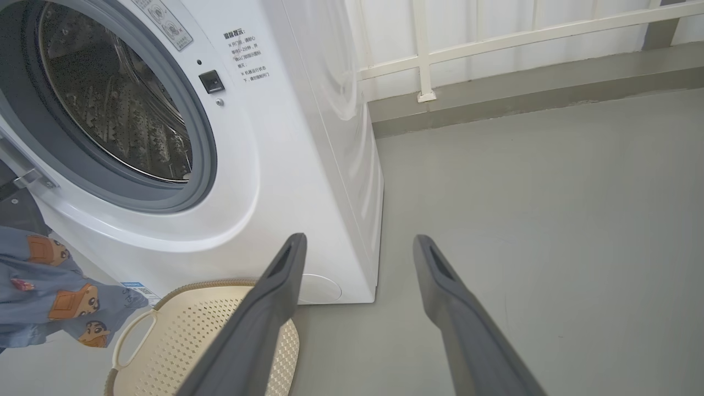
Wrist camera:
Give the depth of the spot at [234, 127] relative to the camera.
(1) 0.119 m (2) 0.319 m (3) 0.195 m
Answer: 2
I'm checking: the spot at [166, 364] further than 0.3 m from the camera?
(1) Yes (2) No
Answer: 1
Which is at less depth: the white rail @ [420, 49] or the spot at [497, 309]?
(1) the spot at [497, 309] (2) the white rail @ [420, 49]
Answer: 1
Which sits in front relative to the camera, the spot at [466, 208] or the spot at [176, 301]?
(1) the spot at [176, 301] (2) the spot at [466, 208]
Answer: 1
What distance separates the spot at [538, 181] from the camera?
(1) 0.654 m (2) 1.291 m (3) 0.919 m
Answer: 1
